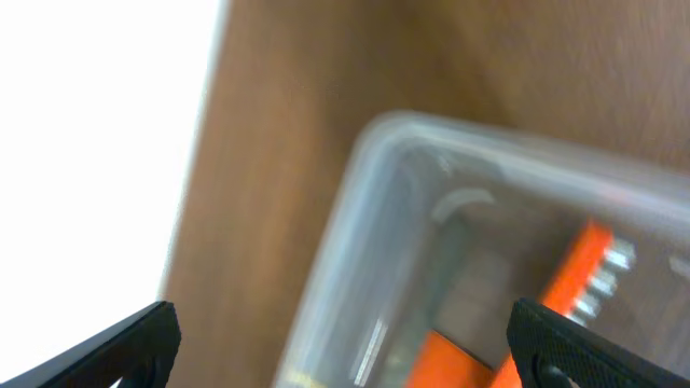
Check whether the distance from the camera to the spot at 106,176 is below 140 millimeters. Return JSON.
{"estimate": false}
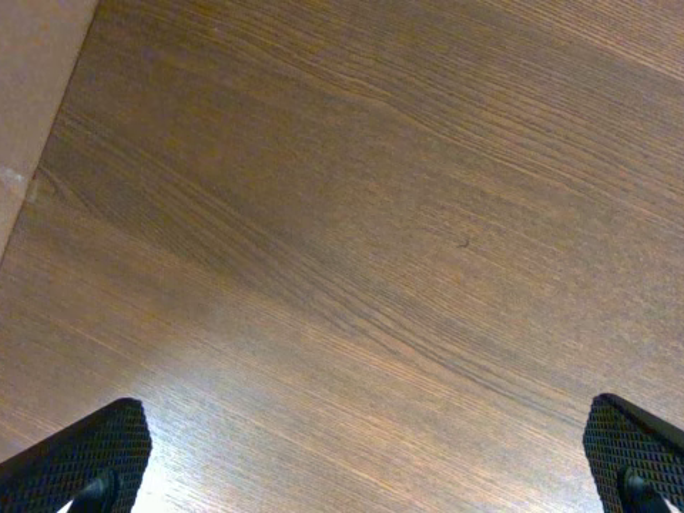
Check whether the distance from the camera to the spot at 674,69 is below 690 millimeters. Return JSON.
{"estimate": true}
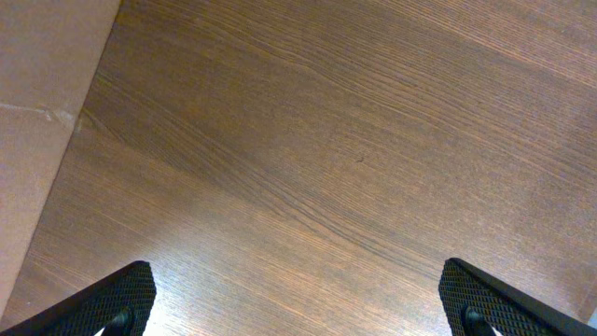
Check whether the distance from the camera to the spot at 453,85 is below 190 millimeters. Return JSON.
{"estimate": false}
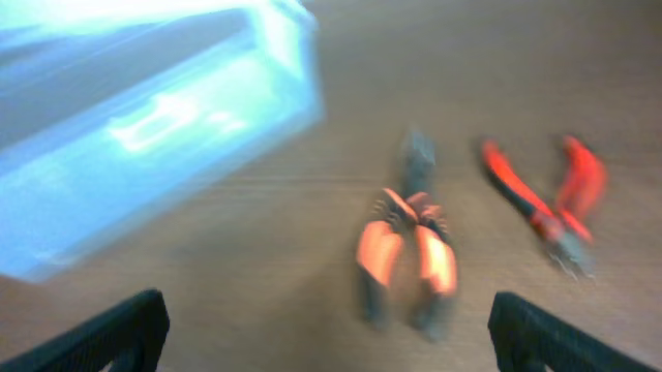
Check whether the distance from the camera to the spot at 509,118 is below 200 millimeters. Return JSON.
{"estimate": false}
